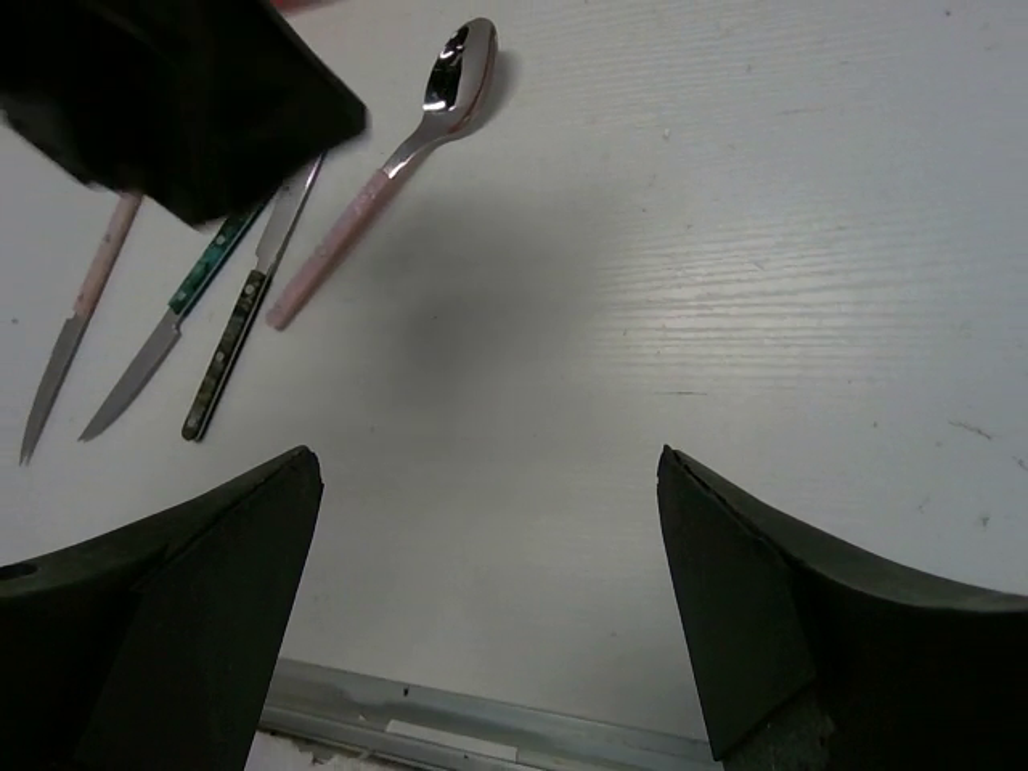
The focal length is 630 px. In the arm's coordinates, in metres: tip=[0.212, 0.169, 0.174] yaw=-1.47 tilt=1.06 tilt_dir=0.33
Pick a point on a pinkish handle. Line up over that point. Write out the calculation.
Pinkish handle: pixel (376, 193)
Where the gripper would land: (628, 470)
Gap right in the picture ≈ -0.141 m
Gap up in the picture ≈ 0.157 m
Picture right, in the arm's axes = (cos(yaw), sin(yaw)) = (cos(-1.47), sin(-1.47)) = (0.101, -0.995)
Picture up, in the arm's axes = (-sin(yaw), cos(yaw)) = (0.995, 0.101)
Move = gap right × picture right + gap up × picture up = -0.141 × (0.101, -0.995) + 0.157 × (0.995, 0.101) = (0.142, 0.156) m
Target = tip + move = (0.212, 0.169) + (0.142, 0.156) = (0.354, 0.325) m
Length of the move = √(0.142² + 0.156²) = 0.211 m
Lined up before moving (within 0.02 m)? 0.211 ≥ 0.02, so no
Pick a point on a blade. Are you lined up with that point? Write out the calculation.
Blade: pixel (166, 336)
Where the gripper would land: (628, 470)
Gap right in the picture ≈ -0.304 m
Gap up in the picture ≈ 0.085 m
Picture right, in the arm's axes = (cos(yaw), sin(yaw)) = (cos(-1.47), sin(-1.47)) = (0.101, -0.995)
Picture up, in the arm's axes = (-sin(yaw), cos(yaw)) = (0.995, 0.101)
Move = gap right × picture right + gap up × picture up = -0.304 × (0.101, -0.995) + 0.085 × (0.995, 0.101) = (0.054, 0.311) m
Target = tip + move = (0.212, 0.169) + (0.054, 0.311) = (0.266, 0.480) m
Length of the move = √(0.054² + 0.311²) = 0.316 m
Lined up (within 0.02 m)? 0.316 ≥ 0.02, so no
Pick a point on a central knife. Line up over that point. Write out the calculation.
Central knife: pixel (190, 293)
Where the gripper would land: (628, 470)
Gap right in the picture ≈ -0.278 m
Gap up in the picture ≈ 0.111 m
Picture right, in the arm's axes = (cos(yaw), sin(yaw)) = (cos(-1.47), sin(-1.47)) = (0.101, -0.995)
Picture up, in the arm's axes = (-sin(yaw), cos(yaw)) = (0.995, 0.101)
Move = gap right × picture right + gap up × picture up = -0.278 × (0.101, -0.995) + 0.111 × (0.995, 0.101) = (0.082, 0.288) m
Target = tip + move = (0.212, 0.169) + (0.082, 0.288) = (0.294, 0.457) m
Length of the move = √(0.082² + 0.288²) = 0.299 m
Lined up before moving (within 0.02 m)? 0.299 ≥ 0.02, so no
